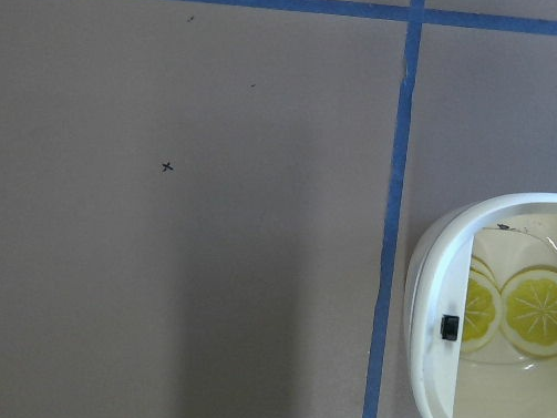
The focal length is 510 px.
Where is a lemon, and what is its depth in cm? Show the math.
Pixel: (544, 319)
Opposite edges: (543, 269), (543, 356)
Apparent size = 356 - 269 = 87 px
True size: about 6.1 cm
Depth = focal length * true size / apparent size = 510 * 6.1 / 87 = 35.8 cm
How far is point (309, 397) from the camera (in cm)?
37.5
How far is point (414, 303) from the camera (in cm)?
24.0
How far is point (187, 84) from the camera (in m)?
0.368
